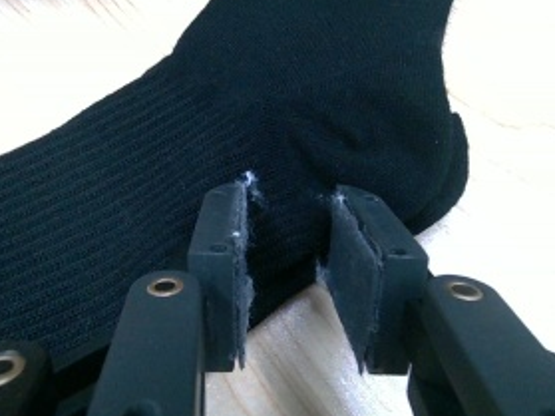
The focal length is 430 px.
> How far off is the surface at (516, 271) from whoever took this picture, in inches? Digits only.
4.6
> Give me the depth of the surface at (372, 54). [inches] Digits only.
5.1
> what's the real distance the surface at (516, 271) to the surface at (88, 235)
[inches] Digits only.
4.2
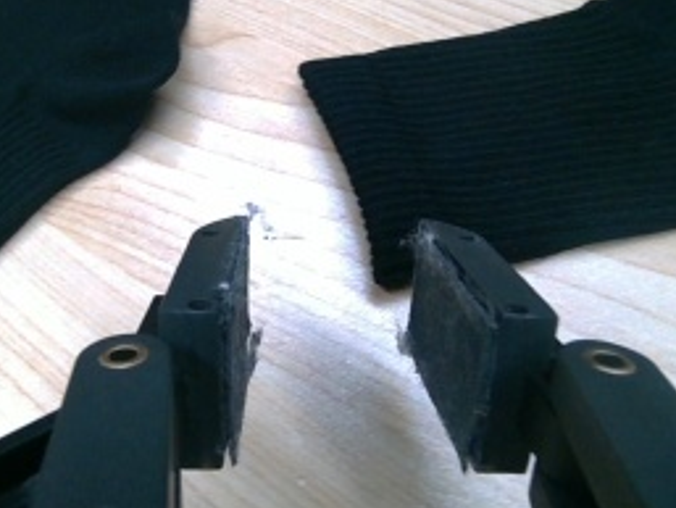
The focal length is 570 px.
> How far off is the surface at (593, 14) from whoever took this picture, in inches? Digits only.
7.0
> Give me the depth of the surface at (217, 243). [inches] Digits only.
3.5
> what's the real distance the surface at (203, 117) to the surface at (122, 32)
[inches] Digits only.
1.7
